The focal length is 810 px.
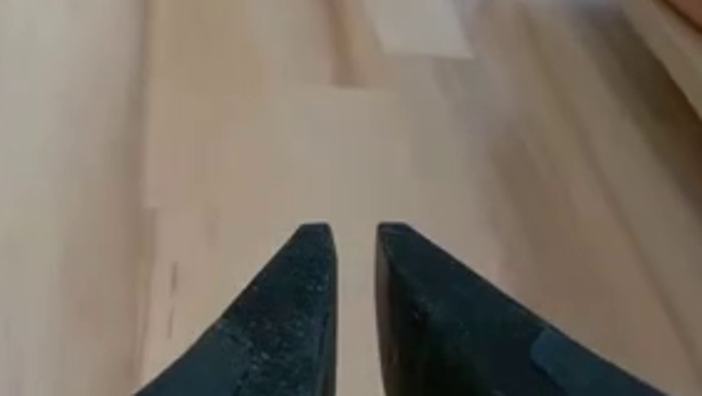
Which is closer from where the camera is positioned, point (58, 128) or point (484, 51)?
point (58, 128)

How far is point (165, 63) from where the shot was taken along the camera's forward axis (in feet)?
0.93

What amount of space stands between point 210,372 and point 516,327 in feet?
0.10

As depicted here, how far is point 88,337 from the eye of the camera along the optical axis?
0.20 metres

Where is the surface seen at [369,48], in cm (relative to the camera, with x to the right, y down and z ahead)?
(0.7, -5.9, 31.9)

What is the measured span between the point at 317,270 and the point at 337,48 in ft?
0.76

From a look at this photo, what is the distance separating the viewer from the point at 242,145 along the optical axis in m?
0.26

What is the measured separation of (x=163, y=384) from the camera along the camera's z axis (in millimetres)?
65

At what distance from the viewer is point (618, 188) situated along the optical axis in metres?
0.29

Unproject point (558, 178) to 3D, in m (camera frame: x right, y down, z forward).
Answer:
(0.072, -0.008, 0.290)

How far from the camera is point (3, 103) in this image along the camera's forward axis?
0.819ft

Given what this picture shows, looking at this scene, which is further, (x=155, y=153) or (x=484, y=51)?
(x=484, y=51)

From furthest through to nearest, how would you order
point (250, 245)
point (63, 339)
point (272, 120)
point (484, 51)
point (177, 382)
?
point (484, 51) > point (272, 120) > point (250, 245) > point (63, 339) > point (177, 382)

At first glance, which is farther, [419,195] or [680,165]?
[680,165]

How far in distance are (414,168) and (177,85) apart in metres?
0.09

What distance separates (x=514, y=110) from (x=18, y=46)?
7.19 inches

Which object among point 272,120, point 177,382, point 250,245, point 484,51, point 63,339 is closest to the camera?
point 177,382

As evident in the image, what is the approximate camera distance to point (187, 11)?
0.31 m

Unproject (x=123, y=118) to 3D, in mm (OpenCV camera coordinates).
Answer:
(-74, -26, 259)

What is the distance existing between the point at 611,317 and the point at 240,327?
0.20 meters

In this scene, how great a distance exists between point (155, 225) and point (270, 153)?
4.9 centimetres

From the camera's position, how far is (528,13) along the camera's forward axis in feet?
1.20

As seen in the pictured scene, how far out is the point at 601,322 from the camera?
24.9cm
